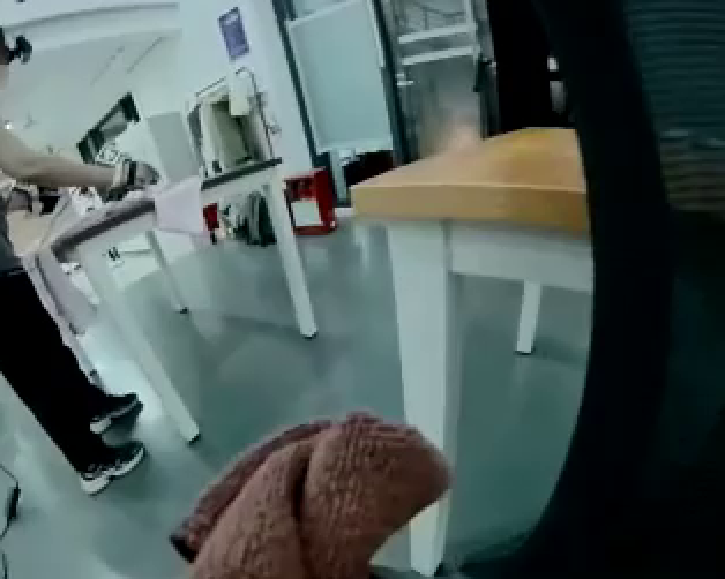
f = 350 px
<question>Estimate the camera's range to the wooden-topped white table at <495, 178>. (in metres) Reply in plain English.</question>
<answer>Close to 0.243 meters.</answer>
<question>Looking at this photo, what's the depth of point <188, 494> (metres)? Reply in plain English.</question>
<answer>That's 0.816 meters.</answer>
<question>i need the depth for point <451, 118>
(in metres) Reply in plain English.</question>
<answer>Maybe 2.725 meters.</answer>
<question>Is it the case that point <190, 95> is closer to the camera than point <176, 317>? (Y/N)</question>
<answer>N.</answer>
